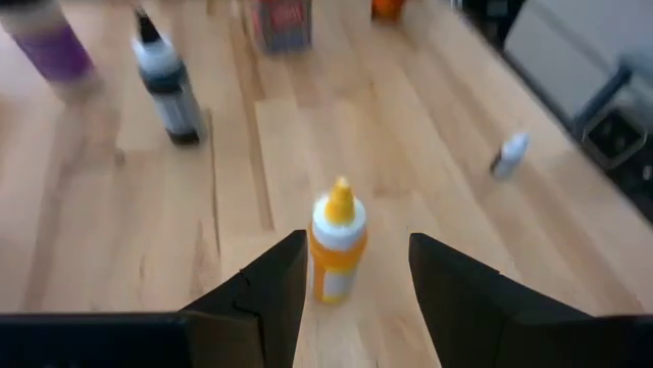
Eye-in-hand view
[request] Which sideways direction should the gripper take to stay clear of the purple label?
[reply] right
[request] If the gripper kept going straight, would its path pass the round yellow cap at column 339, row 210 more than 2.4 cm away? True or false?
[reply] false
[request] Should the purple label go down or up in the frame in order to reach the round yellow cap at column 339, row 210?
[reply] down
[request] Would getting the round yellow cap at column 339, row 210 to the purple label involve moving it closer to the camera or farther from the camera?
[reply] farther
